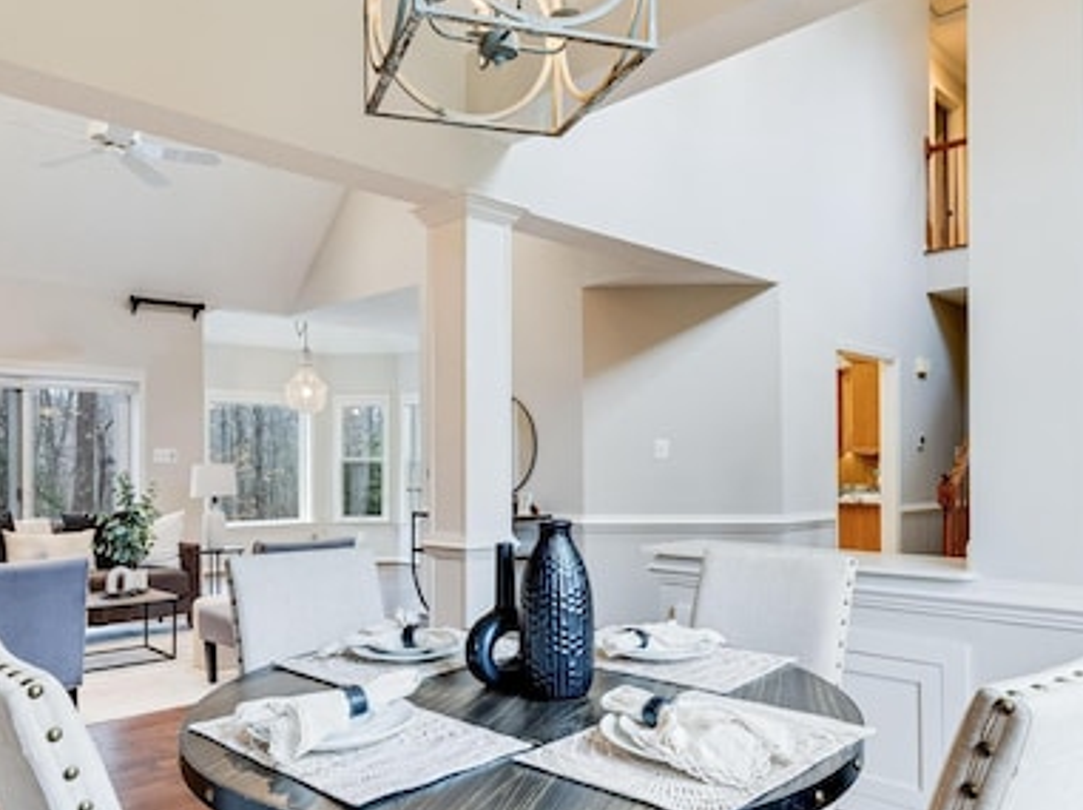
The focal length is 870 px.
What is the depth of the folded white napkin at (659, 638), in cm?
196.6
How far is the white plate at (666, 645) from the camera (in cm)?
189.8
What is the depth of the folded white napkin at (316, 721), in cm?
135.3
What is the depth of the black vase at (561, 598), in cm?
163.9
